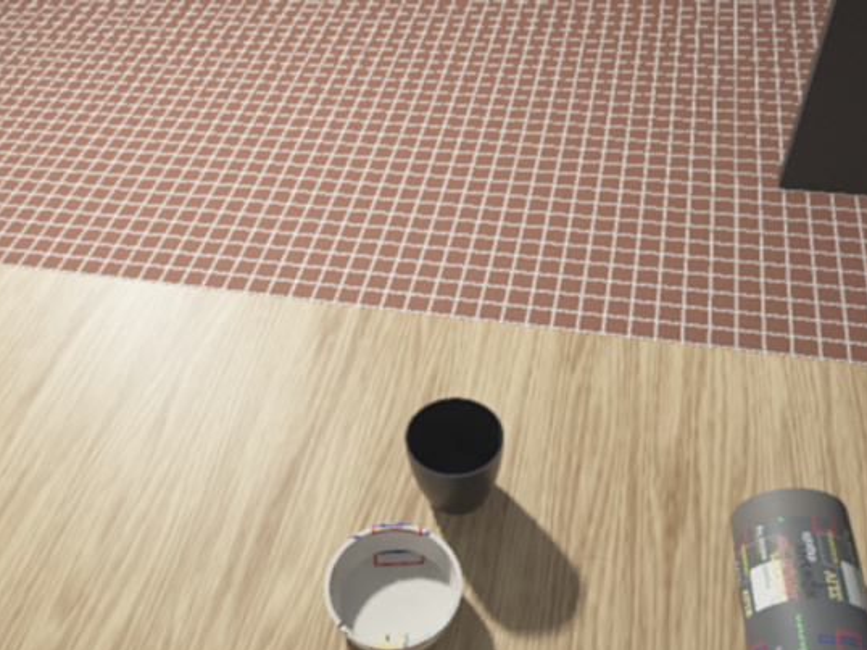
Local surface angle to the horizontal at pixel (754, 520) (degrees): 52
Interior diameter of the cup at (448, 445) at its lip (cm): 4.8
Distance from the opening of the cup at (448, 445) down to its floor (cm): 4.0
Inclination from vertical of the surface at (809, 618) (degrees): 74
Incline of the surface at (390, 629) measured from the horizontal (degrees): 0
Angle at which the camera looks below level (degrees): 46
